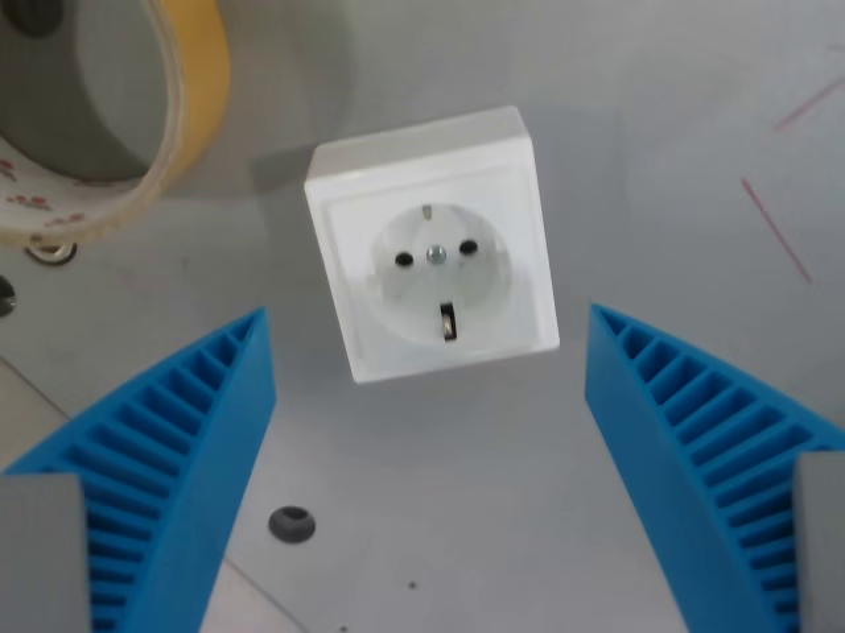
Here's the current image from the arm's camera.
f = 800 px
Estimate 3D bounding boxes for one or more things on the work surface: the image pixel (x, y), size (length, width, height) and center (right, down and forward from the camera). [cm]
1. white power socket: [431, 236], [6.3, 6.0, 4.9], [0.4, -2.3, 23.9] cm

